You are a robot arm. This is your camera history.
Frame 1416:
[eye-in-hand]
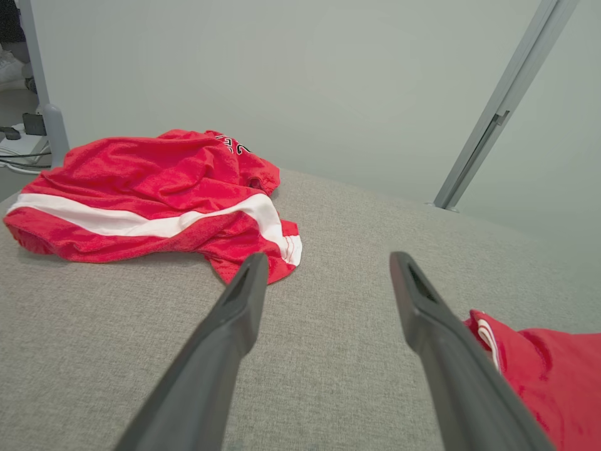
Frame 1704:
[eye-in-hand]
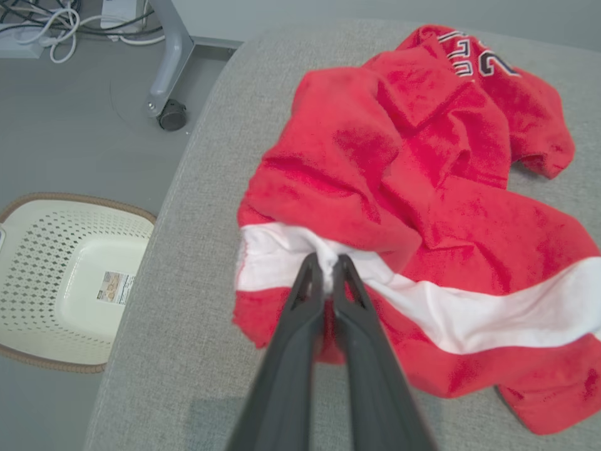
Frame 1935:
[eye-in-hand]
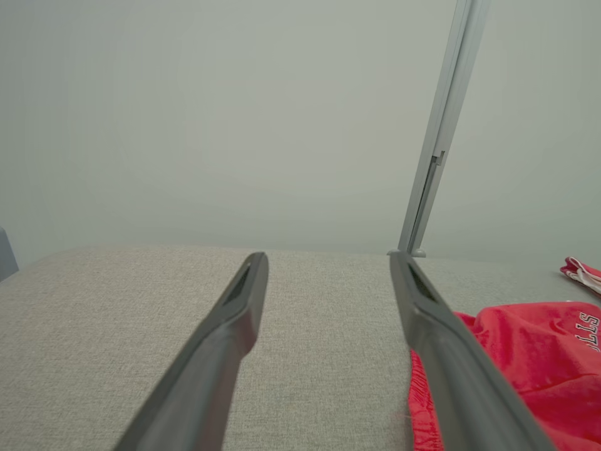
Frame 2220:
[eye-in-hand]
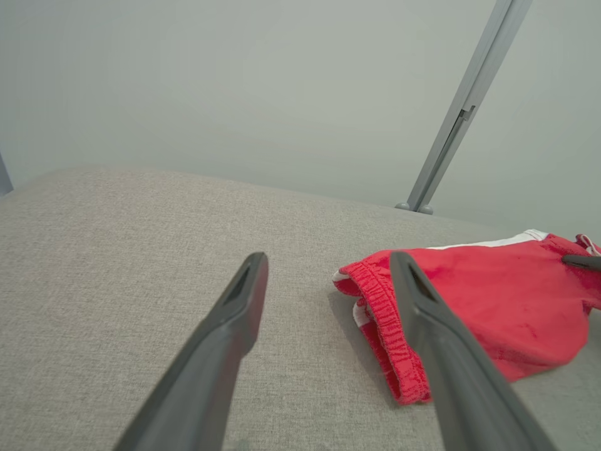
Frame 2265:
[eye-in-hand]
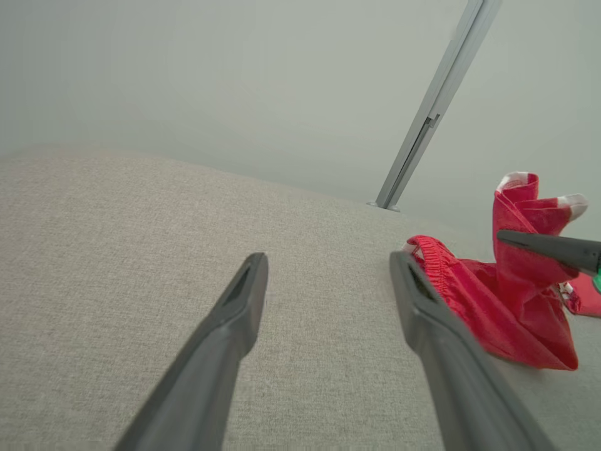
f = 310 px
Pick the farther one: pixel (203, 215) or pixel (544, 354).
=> That's pixel (203, 215).
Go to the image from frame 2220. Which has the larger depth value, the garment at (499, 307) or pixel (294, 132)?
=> It's pixel (294, 132).
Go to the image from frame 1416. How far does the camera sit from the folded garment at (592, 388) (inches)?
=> The folded garment at (592, 388) sits about 8.0 inches away.
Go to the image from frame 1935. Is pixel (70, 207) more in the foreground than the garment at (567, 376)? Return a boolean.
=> false
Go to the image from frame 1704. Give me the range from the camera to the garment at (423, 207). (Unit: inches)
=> About 5.9 inches from the camera.
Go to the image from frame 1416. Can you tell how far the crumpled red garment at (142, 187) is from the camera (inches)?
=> Its depth is about 12.2 inches.
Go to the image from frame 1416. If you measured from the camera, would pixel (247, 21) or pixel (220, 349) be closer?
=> Pixel (220, 349) is closer to the camera.
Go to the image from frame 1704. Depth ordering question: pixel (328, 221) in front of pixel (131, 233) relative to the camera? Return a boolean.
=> true
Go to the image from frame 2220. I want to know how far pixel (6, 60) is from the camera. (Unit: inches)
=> Around 24.3 inches.
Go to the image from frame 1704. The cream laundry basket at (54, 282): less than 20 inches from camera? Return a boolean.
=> false
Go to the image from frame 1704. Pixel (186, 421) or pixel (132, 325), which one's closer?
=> Pixel (186, 421) is in front.
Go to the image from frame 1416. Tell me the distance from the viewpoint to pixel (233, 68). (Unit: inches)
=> About 26.9 inches from the camera.
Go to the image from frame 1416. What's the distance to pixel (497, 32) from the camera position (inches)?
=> The depth is 22.6 inches.
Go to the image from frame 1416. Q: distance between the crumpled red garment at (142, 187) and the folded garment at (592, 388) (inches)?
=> About 16.7 inches apart.
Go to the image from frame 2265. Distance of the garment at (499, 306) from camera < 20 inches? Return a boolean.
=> true
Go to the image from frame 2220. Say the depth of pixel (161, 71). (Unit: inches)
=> It's roughly 24.8 inches from the lens.
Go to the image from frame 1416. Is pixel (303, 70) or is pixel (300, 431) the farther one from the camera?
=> Pixel (303, 70).
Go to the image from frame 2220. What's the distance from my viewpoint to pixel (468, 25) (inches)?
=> I'd say 22.4 inches.
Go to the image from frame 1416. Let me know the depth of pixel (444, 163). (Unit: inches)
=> I'd estimate 28.9 inches.
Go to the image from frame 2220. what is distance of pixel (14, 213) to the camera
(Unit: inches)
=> It's roughly 12.8 inches from the lens.
